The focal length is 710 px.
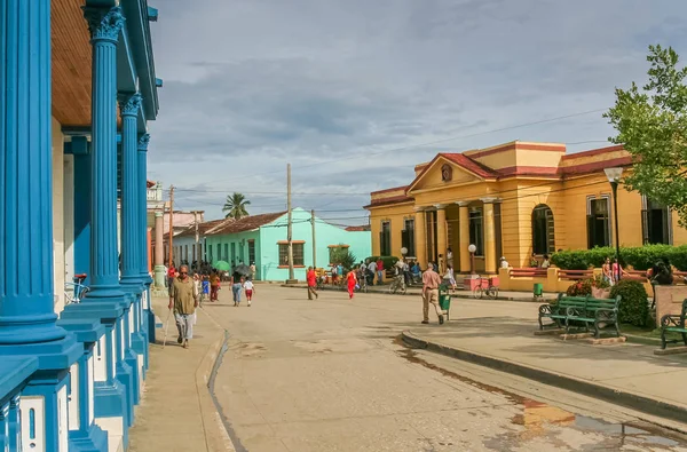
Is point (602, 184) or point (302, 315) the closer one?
point (302, 315)

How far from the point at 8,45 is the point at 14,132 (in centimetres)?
47

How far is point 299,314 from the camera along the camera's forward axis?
23719 millimetres

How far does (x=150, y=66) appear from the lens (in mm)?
11672

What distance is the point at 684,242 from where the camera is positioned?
1090 inches

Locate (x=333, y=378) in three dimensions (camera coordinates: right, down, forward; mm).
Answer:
(-152, 2386, 11094)

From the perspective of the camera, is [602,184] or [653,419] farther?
[602,184]

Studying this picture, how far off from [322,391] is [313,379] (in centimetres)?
109

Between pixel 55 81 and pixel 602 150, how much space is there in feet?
87.6

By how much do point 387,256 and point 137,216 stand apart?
36799 millimetres

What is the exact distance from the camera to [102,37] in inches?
292

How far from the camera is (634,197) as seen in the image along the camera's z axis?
3000 centimetres

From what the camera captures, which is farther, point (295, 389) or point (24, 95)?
point (295, 389)

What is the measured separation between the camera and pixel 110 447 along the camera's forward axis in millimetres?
6023

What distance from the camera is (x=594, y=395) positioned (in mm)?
9078

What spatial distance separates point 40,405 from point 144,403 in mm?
5500

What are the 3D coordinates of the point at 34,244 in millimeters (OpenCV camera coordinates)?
(-1632, 97, 3746)

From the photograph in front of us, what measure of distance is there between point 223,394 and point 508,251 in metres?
27.2

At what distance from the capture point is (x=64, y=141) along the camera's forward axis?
48.4ft

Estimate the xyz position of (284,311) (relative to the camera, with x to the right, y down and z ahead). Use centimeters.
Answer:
(-207, 302, 2489)

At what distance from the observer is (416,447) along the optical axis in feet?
22.7

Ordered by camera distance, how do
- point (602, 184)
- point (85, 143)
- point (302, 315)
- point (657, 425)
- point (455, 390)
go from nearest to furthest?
point (657, 425)
point (455, 390)
point (85, 143)
point (302, 315)
point (602, 184)

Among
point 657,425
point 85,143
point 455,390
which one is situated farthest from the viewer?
point 85,143
